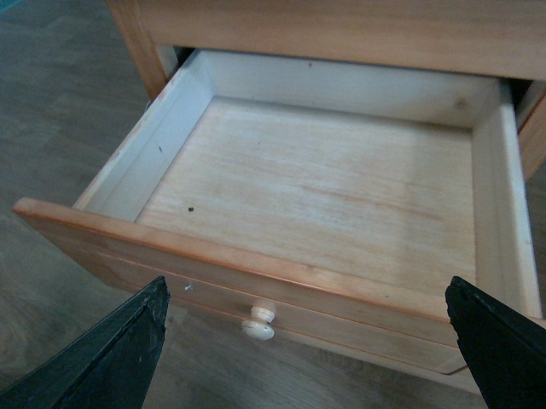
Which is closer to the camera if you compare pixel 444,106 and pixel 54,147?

Pixel 444,106

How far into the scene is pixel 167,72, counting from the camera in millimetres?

391 millimetres

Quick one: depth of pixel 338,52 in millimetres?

308 millimetres

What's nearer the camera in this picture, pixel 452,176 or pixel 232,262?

Pixel 232,262

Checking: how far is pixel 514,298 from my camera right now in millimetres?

221 millimetres

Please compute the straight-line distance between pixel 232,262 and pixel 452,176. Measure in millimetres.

268 millimetres

